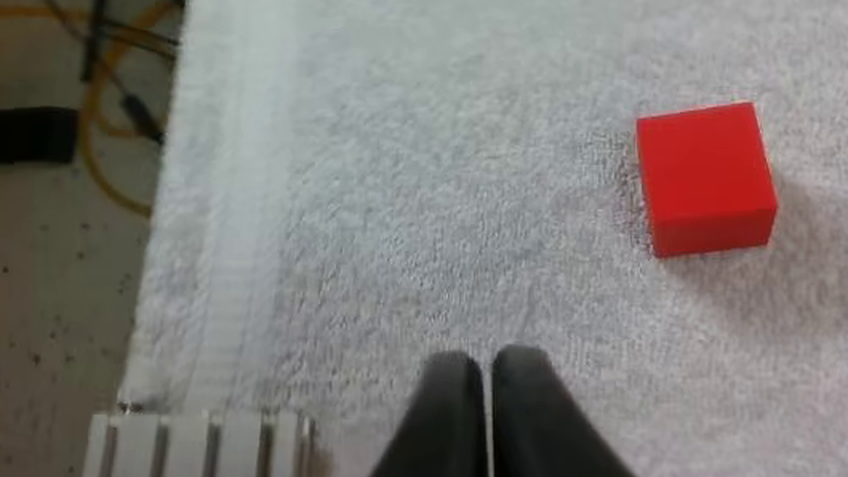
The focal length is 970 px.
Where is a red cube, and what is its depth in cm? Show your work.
Position in the image: (706, 180)
Endpoints: (696, 110), (718, 252)
Size in the image = sqrt((718 - 696)^2 + (252 - 110)^2) = 144 px
Physical size: about 5.0 cm
Distance = focal length * physical size / size in the image = 970 * 5.0 / 144 = 33.7 cm
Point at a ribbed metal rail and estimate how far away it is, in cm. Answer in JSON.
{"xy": [200, 447], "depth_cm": 32.9}
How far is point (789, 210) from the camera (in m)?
0.34
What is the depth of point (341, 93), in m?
0.40
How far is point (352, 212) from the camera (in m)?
0.37
